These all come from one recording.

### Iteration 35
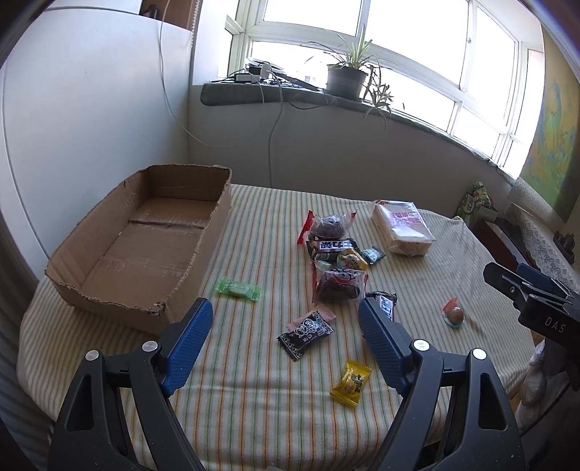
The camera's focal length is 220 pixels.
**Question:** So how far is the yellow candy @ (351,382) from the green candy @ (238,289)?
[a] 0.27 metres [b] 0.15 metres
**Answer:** b

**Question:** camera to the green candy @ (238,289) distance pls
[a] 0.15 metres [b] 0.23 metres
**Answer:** b

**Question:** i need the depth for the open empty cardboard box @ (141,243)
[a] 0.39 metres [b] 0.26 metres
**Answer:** b


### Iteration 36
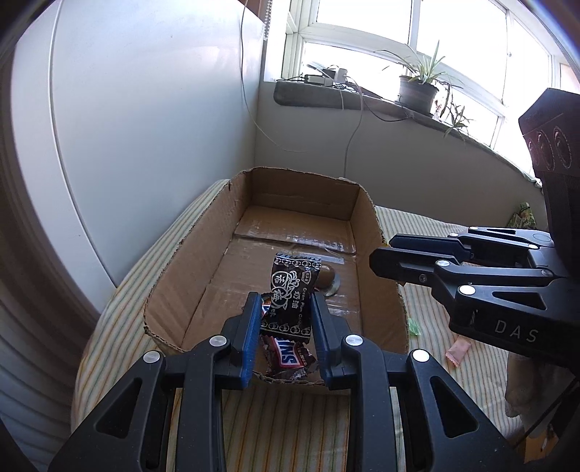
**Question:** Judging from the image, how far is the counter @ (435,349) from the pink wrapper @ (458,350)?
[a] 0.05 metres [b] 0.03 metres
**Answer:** b

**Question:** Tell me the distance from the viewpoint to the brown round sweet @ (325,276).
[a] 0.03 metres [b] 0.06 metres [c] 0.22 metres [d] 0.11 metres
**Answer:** c

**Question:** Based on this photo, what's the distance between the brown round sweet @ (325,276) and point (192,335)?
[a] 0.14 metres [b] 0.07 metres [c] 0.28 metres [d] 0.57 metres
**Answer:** a

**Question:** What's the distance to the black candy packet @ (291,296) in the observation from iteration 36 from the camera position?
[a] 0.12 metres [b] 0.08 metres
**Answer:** a

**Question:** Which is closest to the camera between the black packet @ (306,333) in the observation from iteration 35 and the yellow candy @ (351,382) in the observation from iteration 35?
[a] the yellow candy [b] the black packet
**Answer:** a


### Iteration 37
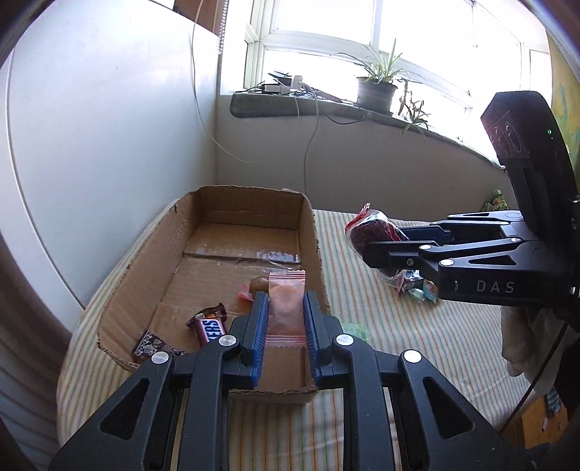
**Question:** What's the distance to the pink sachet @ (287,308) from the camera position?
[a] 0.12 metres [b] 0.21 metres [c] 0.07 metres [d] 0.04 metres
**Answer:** a

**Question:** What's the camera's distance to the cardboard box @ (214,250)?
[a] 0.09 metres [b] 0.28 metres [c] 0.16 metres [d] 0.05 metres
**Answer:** b

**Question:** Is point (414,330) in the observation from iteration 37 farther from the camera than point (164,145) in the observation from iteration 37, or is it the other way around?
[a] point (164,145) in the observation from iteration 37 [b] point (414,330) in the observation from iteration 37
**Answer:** a

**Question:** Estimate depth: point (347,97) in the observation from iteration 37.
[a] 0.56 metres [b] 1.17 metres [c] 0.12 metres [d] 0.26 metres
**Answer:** b


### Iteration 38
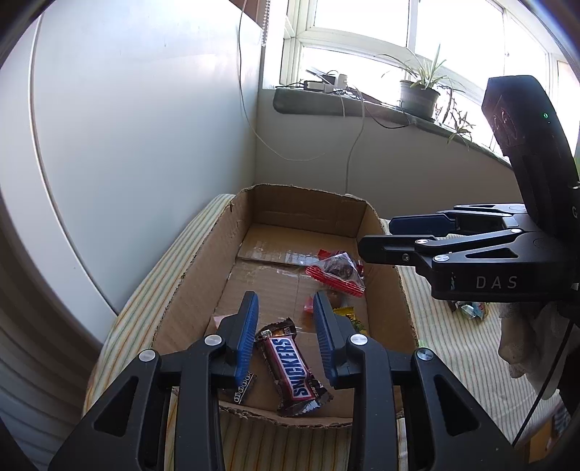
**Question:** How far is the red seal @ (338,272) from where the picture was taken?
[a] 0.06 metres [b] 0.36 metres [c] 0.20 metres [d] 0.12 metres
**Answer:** c

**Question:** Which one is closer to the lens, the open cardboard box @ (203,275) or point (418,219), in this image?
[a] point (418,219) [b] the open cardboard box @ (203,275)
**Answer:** a


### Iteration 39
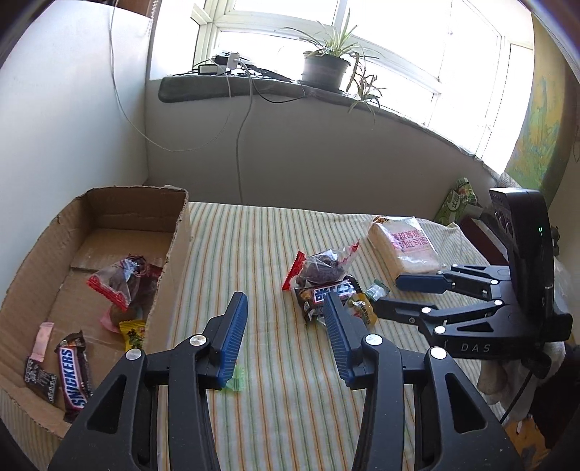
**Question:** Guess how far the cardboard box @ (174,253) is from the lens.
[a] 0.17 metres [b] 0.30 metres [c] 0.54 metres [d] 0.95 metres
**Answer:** a

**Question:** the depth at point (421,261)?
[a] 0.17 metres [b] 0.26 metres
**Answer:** b


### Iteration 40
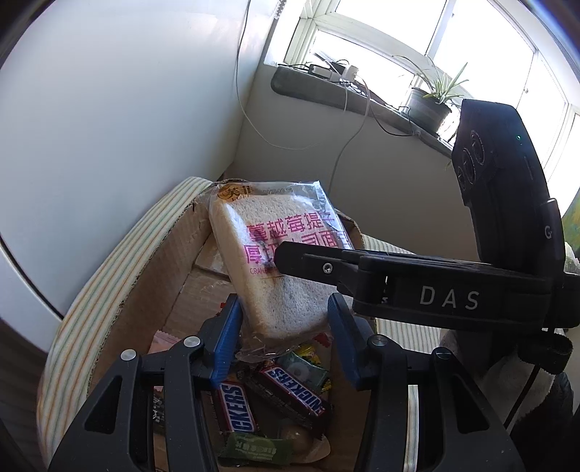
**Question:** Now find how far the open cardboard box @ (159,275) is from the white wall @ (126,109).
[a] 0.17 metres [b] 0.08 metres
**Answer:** a

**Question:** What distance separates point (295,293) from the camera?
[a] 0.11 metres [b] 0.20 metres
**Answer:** a

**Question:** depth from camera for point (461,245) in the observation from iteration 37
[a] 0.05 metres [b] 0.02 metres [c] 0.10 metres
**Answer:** c

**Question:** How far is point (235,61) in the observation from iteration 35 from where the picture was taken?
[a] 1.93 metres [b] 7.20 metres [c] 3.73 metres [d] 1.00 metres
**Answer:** d

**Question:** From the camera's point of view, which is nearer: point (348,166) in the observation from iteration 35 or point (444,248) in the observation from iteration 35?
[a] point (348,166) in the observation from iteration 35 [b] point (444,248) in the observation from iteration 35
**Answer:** b

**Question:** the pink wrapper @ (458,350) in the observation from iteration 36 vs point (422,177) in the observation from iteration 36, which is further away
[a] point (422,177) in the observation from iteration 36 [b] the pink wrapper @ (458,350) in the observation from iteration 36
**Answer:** a

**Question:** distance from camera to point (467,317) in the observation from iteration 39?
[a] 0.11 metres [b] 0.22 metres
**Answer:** a

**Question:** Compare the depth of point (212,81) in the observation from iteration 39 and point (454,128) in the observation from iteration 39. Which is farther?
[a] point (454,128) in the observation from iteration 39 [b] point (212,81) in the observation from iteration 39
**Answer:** a

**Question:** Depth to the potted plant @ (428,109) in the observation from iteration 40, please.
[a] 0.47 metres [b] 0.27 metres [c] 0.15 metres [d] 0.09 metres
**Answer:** a

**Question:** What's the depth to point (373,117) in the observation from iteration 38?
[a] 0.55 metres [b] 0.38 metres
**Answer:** a

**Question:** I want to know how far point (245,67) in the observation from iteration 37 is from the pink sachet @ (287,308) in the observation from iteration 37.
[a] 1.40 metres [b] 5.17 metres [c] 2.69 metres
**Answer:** a

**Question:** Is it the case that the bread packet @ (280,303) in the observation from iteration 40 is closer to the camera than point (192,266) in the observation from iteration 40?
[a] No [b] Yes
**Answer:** b

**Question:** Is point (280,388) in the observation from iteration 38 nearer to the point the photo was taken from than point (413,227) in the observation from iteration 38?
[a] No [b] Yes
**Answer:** b

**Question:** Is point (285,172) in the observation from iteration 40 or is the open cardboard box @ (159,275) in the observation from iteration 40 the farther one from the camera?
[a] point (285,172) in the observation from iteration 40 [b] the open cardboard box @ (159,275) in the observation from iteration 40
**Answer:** a

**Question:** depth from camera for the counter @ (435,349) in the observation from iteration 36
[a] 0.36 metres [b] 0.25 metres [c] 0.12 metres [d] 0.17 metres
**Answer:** d

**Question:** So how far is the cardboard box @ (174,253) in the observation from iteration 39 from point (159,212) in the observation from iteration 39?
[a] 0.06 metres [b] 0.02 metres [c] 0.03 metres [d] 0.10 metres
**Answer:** d

